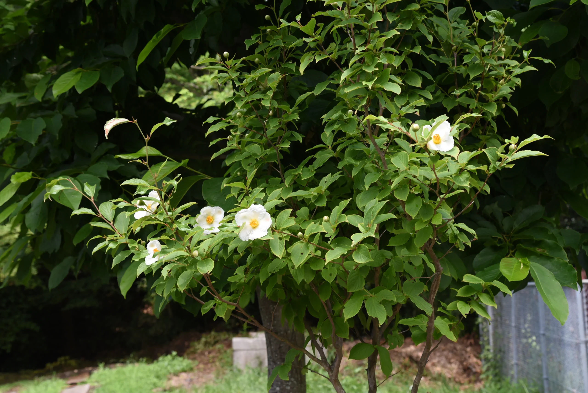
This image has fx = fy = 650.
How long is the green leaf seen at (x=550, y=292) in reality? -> ~16 centimetres
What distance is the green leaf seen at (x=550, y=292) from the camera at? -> ~150 centimetres
